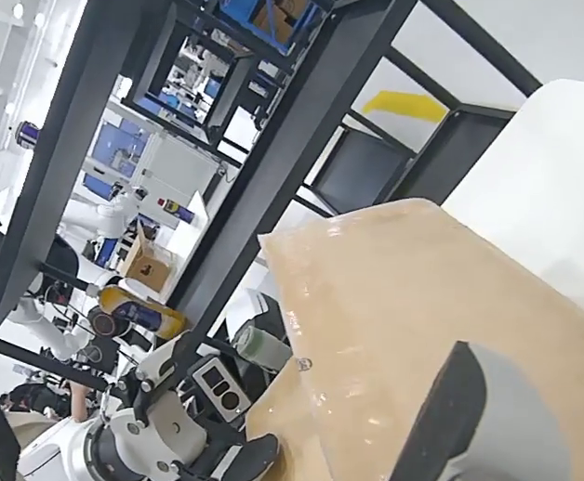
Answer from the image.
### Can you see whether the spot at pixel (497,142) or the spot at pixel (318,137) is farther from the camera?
spot at pixel (318,137)

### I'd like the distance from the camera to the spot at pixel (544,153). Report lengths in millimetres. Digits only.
496

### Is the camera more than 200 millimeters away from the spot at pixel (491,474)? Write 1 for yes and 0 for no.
0

